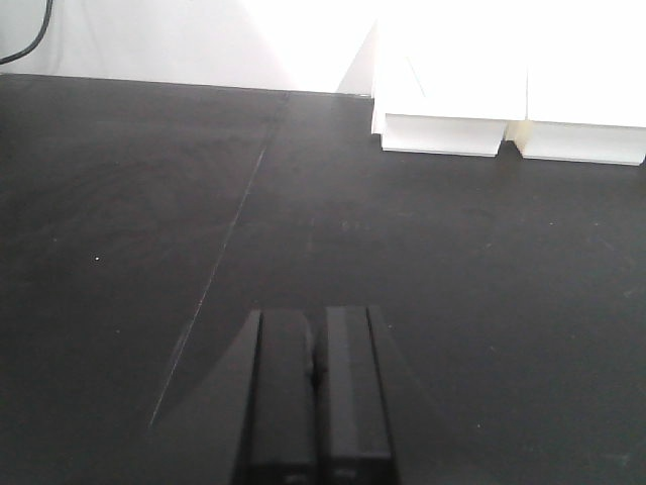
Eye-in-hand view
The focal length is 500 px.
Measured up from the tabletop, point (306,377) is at 0.17m.
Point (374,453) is 0.17m above the tabletop.
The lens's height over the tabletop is 0.24m.
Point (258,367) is 0.17m above the tabletop.
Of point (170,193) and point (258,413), point (170,193) is lower.
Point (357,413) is 0.17m above the tabletop.
